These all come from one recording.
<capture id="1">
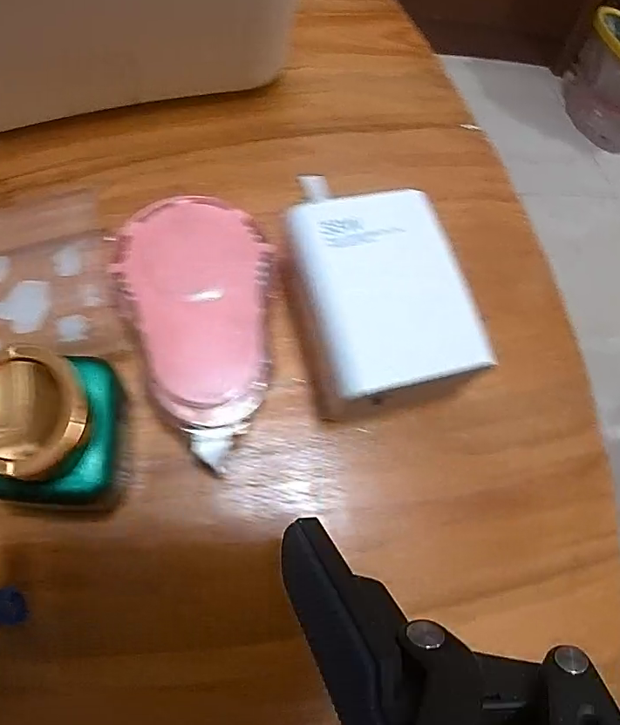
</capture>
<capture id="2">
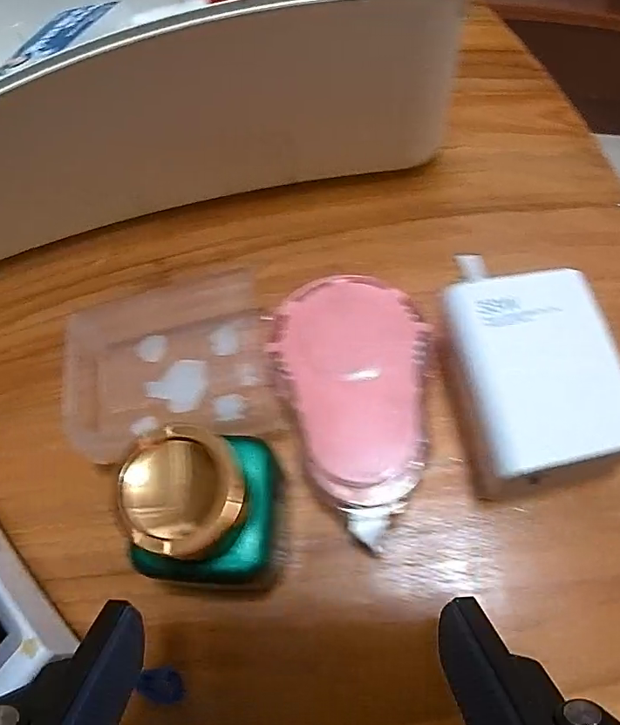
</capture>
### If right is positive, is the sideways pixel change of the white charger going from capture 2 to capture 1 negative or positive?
Negative

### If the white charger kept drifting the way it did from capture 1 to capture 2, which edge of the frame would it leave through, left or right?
Right

